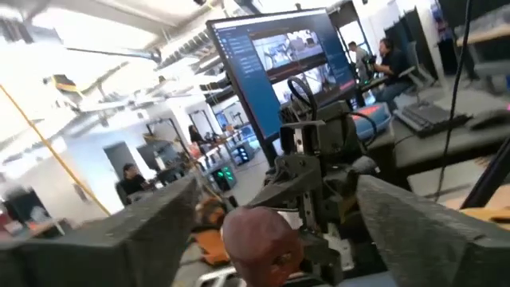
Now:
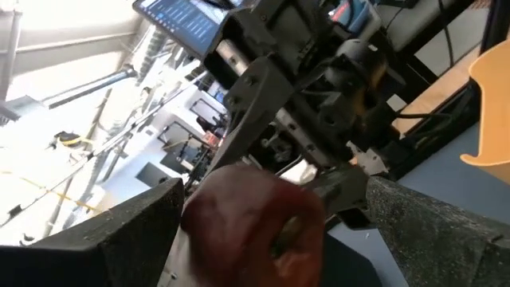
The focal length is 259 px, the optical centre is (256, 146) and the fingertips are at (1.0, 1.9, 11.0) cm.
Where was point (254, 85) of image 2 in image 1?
[303, 167]
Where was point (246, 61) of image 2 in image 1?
[305, 147]
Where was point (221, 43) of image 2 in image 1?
[297, 129]
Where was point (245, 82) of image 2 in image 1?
[299, 161]
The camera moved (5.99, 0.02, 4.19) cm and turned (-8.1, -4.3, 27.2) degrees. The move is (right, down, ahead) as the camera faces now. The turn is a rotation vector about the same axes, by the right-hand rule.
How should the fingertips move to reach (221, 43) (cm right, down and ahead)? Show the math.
Same point in image 1: (297, 129)
Lens distortion: small
With the camera's turn undone = (297, 129) rotated by (8.1, 4.3, -27.2) degrees = (296, 70)
Disparity in x = 296 − 221 = 75 px
Pixels from centre = 296 − 256 = 40 px
Depth = (focal length × move right − pixels from centre × move ahead) ÷ disparity = (259 × 5.99 − 40 × 4.19) ÷ 75 = (1551.41 − 167.6) ÷ 75 = 1383.81 ÷ 75 = 18.5 cm
Right of the camera = (x − centre x) × depth ÷ focal length = (221 − 256) × 18.5 ÷ 259 = -2.5 cm
Down from the camera = (y − centre y) × depth ÷ focal length = (43 − 146) × 18.5 ÷ 259 = -7.4 cm
From the fingertips = (right, down, depth) − fingertips = (-2.5, -7.4, 18.5) − (1.0, 1.9, 11.0) = (-3.5, -9.3, 7.5) cm
Between the fingers? no
